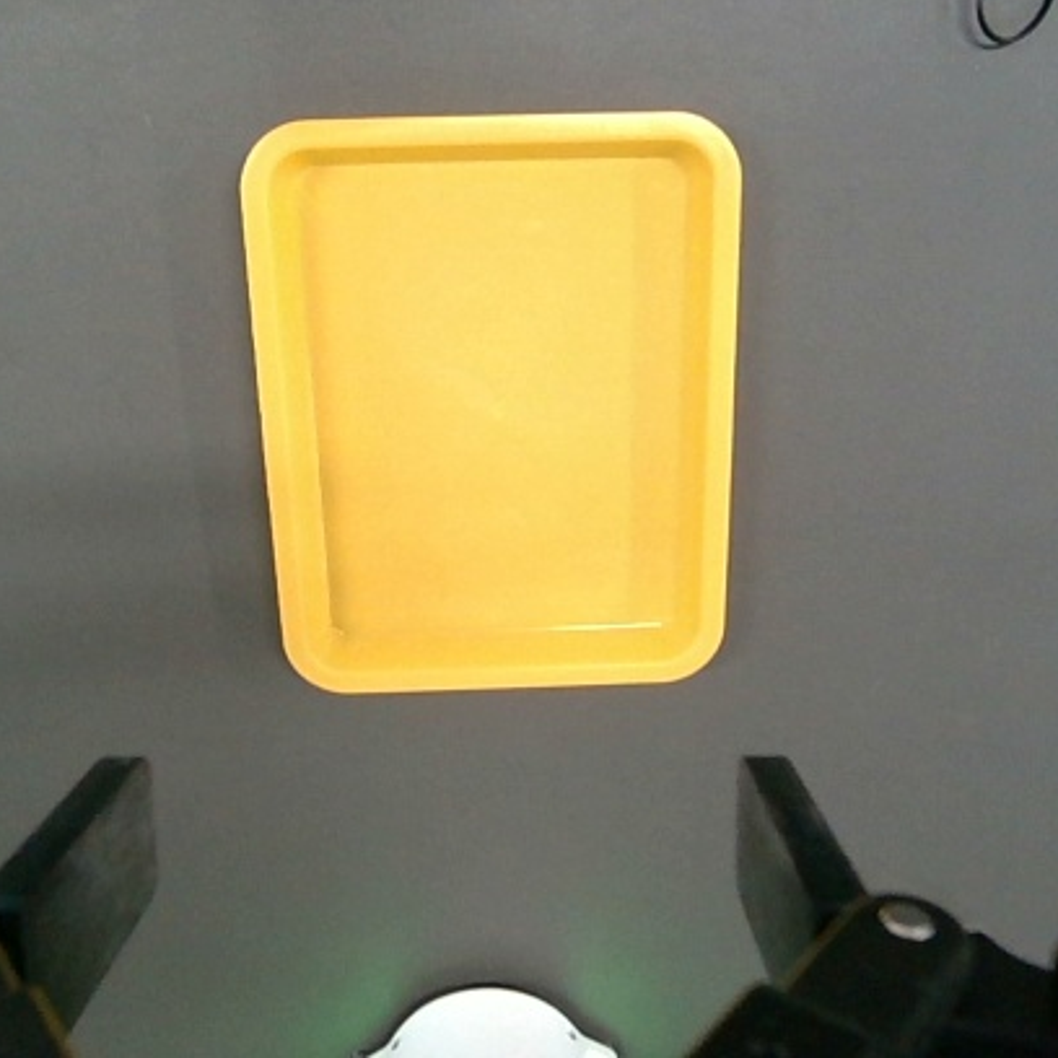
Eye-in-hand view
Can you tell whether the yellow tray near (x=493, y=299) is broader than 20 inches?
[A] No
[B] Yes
[A]
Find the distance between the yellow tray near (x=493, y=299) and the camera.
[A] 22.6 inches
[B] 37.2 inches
[A]
